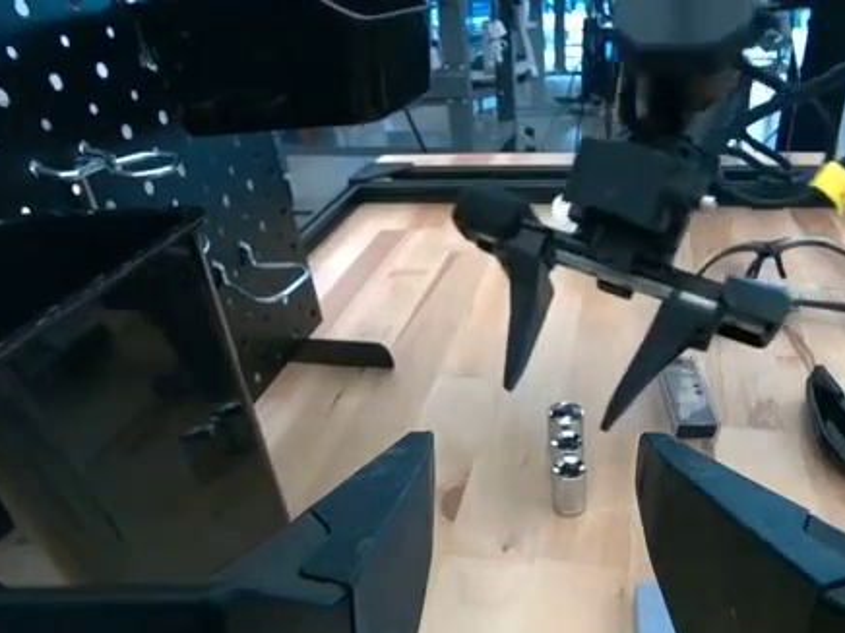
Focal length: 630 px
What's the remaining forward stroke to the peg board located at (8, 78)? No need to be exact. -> 6 inches
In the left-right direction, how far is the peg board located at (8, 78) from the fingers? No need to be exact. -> Left: 7 inches
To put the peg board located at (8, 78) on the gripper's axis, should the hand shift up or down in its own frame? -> Up
